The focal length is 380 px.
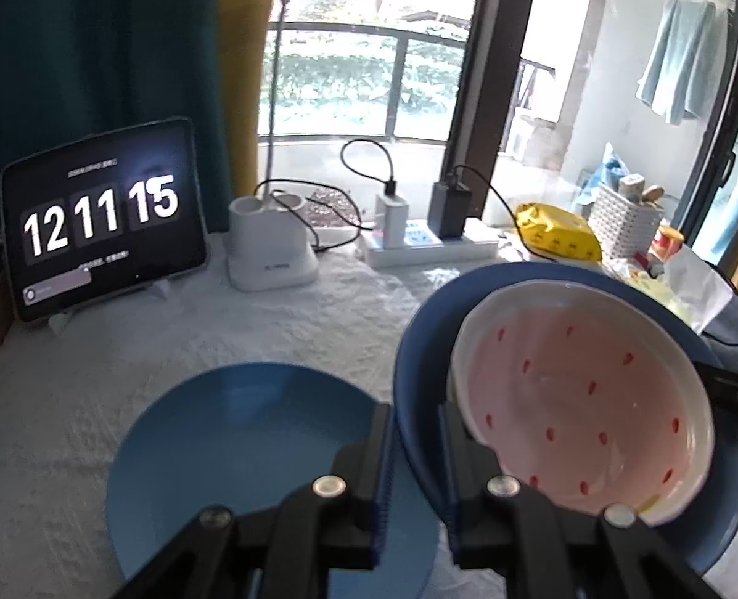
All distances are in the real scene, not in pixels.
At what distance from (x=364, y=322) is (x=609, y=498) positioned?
0.920ft

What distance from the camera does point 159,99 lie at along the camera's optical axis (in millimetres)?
336

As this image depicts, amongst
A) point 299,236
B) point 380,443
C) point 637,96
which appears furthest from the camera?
point 637,96

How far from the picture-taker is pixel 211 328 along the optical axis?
1.134 ft

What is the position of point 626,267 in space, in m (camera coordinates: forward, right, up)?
(0.485, 0.393, 0.056)

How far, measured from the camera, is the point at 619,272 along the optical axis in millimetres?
491

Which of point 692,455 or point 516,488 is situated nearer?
point 516,488

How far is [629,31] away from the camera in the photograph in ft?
4.84

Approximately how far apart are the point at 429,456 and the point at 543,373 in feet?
0.32

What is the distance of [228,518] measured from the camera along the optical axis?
0.07 meters

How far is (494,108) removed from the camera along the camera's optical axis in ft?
1.80

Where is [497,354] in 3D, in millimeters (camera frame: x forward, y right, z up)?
(168, 60, -25)

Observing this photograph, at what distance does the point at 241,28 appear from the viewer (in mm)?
309

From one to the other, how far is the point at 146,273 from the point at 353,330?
240mm

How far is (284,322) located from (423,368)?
0.810ft

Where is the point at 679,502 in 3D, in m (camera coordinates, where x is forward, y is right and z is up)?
(0.086, 0.109, -0.073)

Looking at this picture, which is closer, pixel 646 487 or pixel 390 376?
pixel 646 487

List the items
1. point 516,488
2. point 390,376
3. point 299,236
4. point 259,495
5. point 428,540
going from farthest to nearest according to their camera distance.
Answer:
point 299,236, point 390,376, point 259,495, point 428,540, point 516,488

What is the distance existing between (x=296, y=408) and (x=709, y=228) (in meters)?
1.42

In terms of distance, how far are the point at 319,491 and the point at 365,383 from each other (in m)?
0.24

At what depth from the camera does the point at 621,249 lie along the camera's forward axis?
0.51m

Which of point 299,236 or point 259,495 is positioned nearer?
point 259,495

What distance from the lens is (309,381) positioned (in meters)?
0.26
